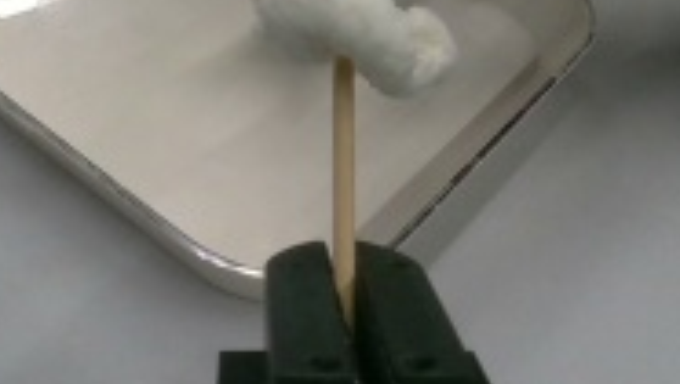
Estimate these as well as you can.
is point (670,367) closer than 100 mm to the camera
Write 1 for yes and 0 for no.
0
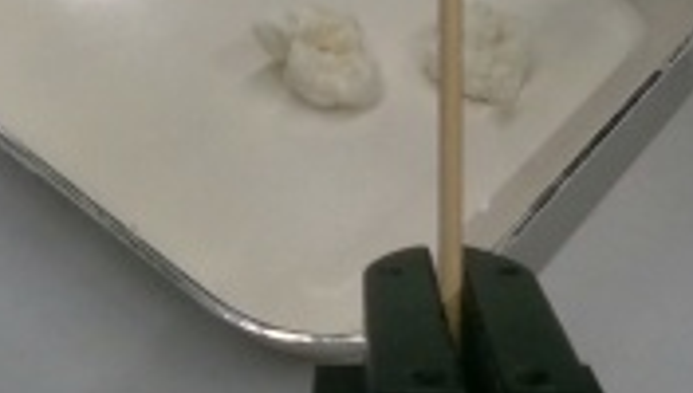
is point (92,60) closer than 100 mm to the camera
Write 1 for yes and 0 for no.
0
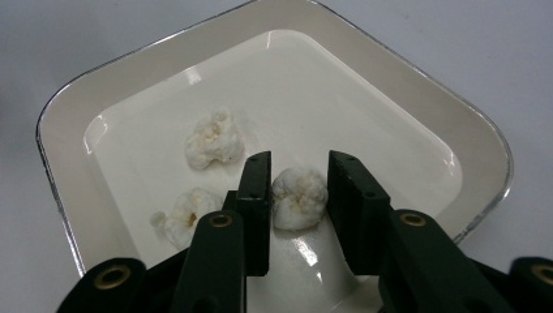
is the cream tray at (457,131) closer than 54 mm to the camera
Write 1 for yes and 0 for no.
0
